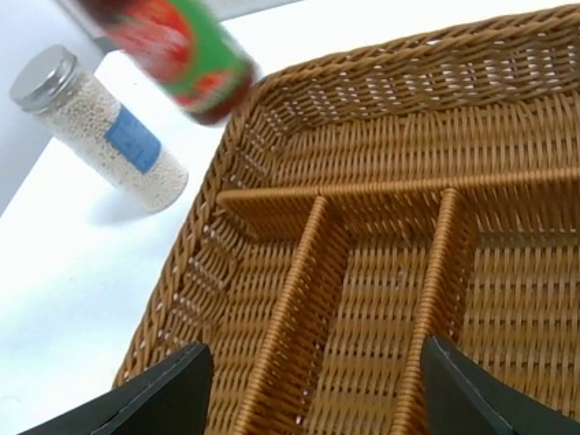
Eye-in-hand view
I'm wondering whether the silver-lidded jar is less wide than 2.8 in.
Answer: Yes.
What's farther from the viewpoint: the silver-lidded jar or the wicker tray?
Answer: The silver-lidded jar.
